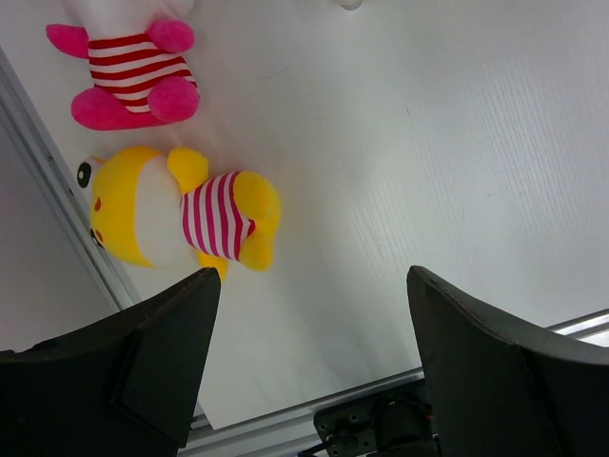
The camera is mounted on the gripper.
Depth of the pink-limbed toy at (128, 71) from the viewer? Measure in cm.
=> About 30.4 cm
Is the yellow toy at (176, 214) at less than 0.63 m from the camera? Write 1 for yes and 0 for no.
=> 1
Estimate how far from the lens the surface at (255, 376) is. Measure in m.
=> About 0.446 m
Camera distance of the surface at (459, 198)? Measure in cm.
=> About 37.7 cm
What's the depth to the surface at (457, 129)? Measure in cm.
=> About 36.0 cm
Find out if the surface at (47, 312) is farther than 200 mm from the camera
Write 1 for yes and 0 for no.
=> 1
